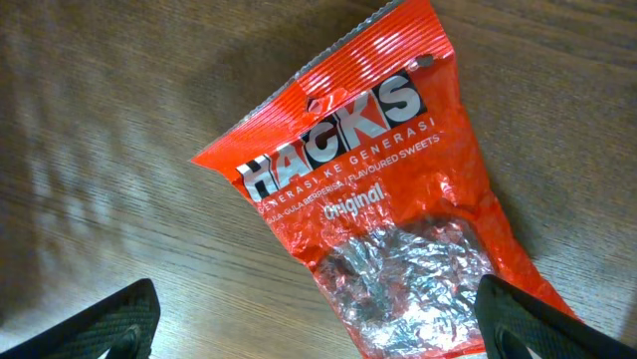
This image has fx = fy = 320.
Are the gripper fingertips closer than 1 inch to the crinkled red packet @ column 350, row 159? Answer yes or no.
no
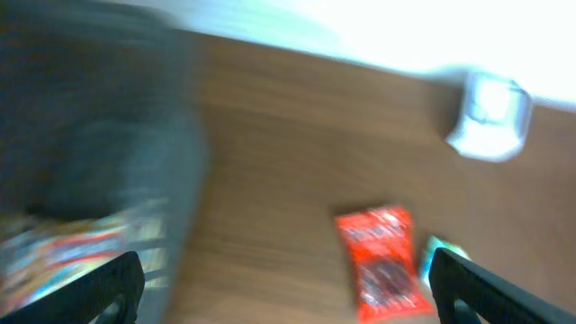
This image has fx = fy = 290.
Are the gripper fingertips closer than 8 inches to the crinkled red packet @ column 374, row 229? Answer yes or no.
no
